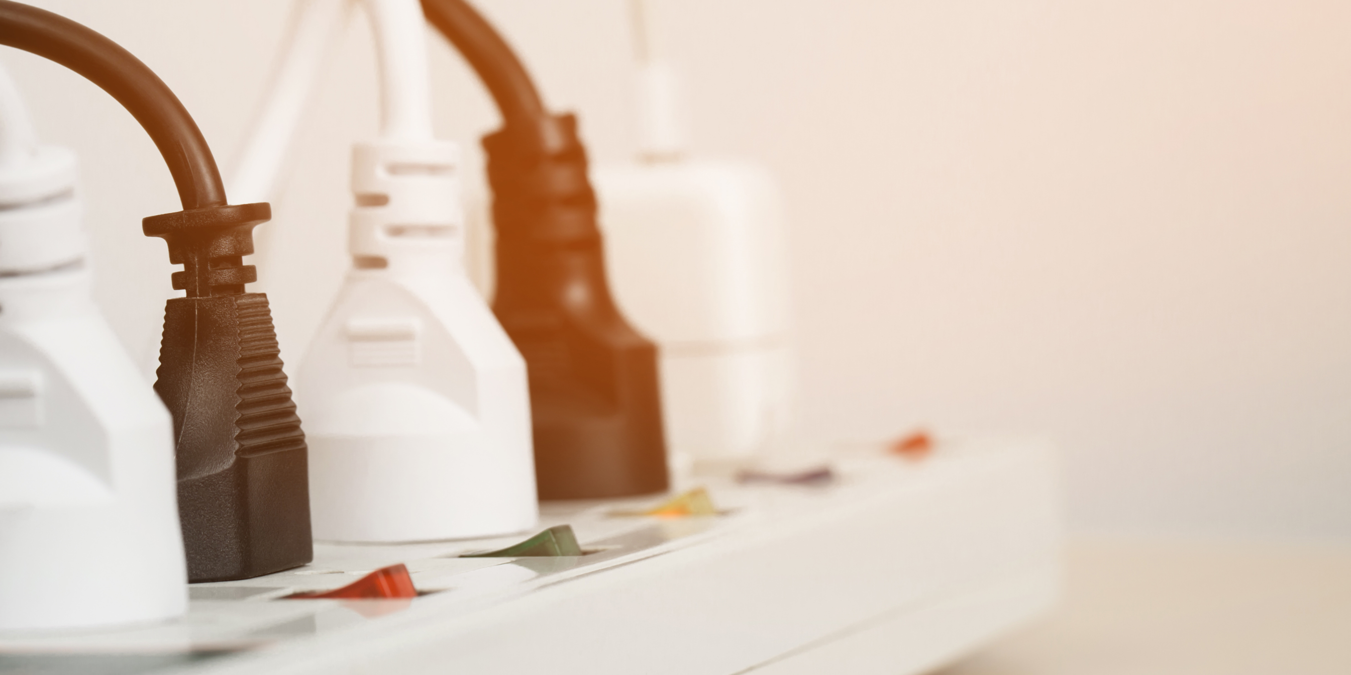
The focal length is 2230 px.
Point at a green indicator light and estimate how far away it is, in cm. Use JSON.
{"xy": [539, 545], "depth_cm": 30.3}
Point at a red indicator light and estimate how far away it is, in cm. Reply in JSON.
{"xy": [370, 586], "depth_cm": 27.8}
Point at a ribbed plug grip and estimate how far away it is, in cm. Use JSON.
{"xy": [571, 323], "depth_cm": 36.3}
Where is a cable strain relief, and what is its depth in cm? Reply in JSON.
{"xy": [541, 182], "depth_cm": 35.9}
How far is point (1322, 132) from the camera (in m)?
0.52
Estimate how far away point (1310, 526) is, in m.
0.53
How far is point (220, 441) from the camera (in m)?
0.28
